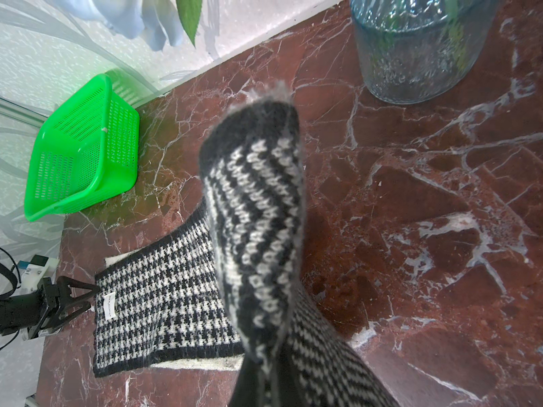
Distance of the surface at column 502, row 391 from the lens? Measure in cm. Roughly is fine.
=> Roughly 21 centimeters.
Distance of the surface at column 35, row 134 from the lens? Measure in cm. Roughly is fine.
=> Roughly 67 centimeters.
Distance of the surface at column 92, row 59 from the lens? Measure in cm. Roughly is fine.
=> Roughly 49 centimeters.
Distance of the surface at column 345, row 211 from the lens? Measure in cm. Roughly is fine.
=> Roughly 30 centimeters.
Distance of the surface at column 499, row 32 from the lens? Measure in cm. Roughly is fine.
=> Roughly 26 centimeters.
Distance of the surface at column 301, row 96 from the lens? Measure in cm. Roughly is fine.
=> Roughly 36 centimeters.
